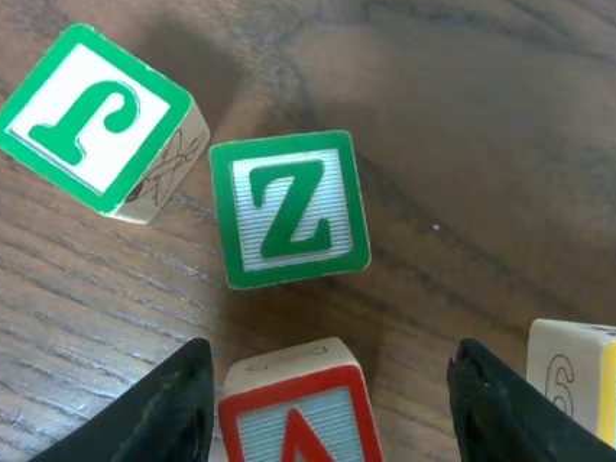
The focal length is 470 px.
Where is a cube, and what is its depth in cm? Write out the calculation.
Position in the image: (285, 177)
Edge pixels: (219, 218), (360, 196)
Apparent size = √((360 - 219)² + (218 - 196)²) = 143 px
True size ≈ 2.9 cm
Depth = focal length × true size / apparent size = 470 × 2.9 / 143 = 9.5 cm
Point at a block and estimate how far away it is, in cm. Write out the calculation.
Position in the image: (99, 122)
Edge pixels: (61, 189), (144, 63)
Apparent size = √((144 - 61)² + (189 - 63)²) = 151 px
True size ≈ 3.0 cm
Depth = focal length × true size / apparent size = 470 × 3.0 / 151 = 9.3 cm
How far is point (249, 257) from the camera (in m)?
0.094
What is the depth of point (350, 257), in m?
0.096
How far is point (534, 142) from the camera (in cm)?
13.7
